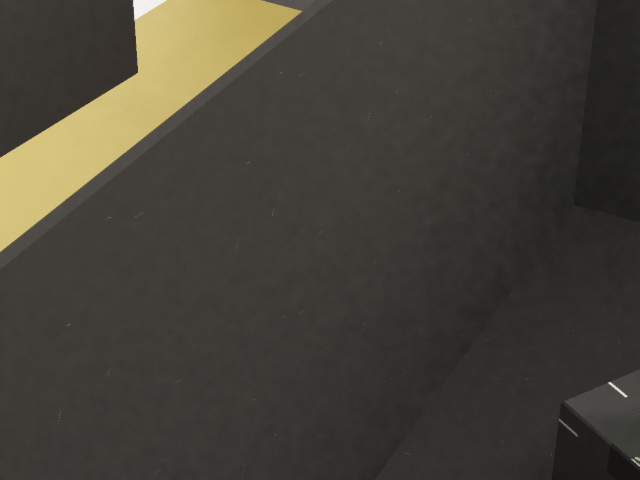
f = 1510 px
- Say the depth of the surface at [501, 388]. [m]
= 0.629
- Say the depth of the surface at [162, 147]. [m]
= 0.367
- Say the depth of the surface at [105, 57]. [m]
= 0.628
